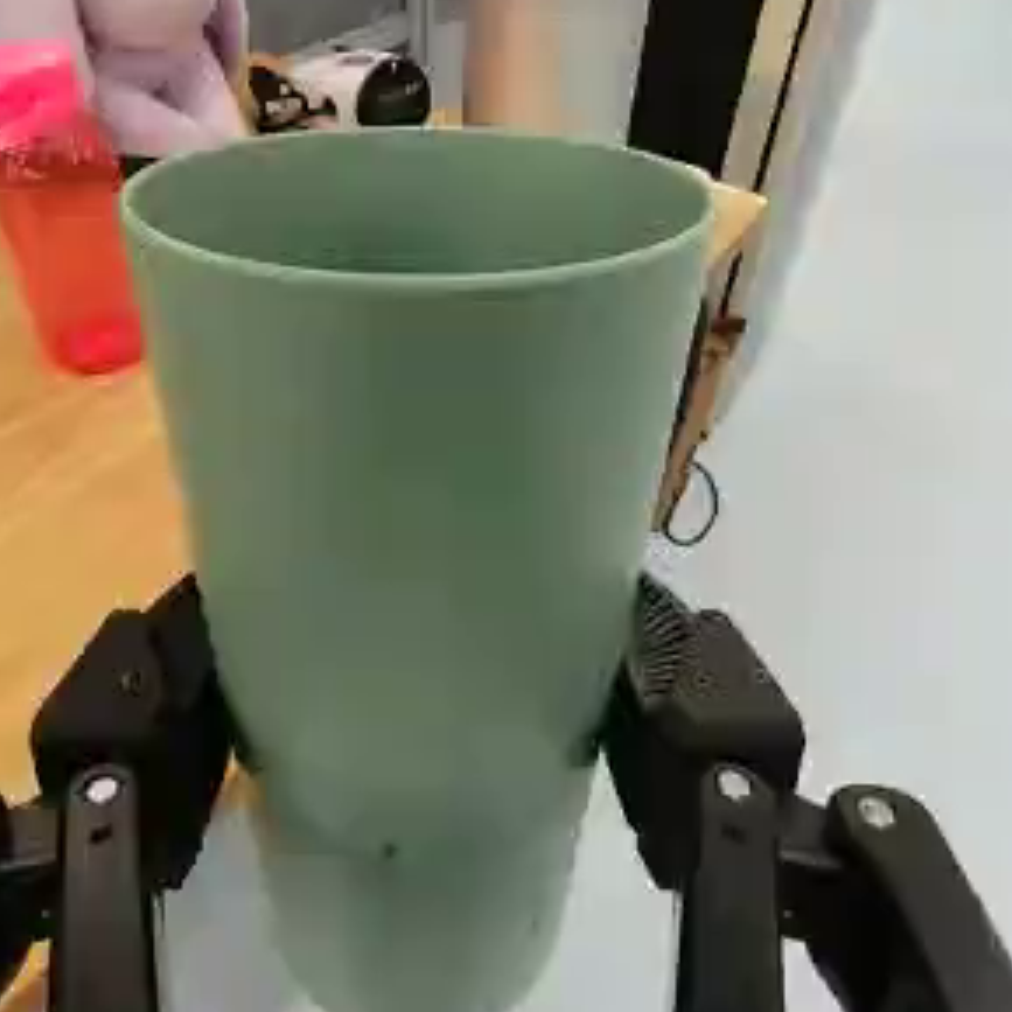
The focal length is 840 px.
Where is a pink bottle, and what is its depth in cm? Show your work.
Position in the image: (22, 117)
Endpoints: (6, 229), (117, 176)
Apparent size = sqrt((117 - 6)**2 + (229 - 176)**2) = 123 px
Physical size ~ 6.0 cm
Depth = focal length * physical size / apparent size = 840 * 6.0 / 123 = 41.0 cm
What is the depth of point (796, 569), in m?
1.23
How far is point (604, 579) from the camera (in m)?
0.11
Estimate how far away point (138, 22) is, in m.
0.58
